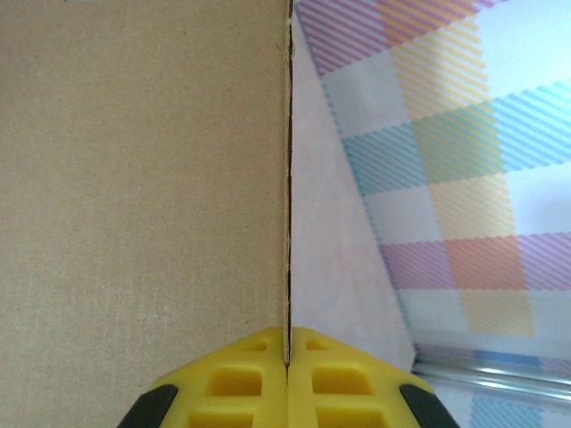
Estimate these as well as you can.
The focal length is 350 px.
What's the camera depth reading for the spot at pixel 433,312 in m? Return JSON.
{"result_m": 0.561}

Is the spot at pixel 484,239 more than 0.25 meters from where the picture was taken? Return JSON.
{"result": true}

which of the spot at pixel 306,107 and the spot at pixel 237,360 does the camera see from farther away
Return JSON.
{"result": "spot at pixel 306,107"}

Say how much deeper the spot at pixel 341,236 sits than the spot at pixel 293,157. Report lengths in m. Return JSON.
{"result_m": 0.060}

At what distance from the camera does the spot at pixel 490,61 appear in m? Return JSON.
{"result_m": 0.355}

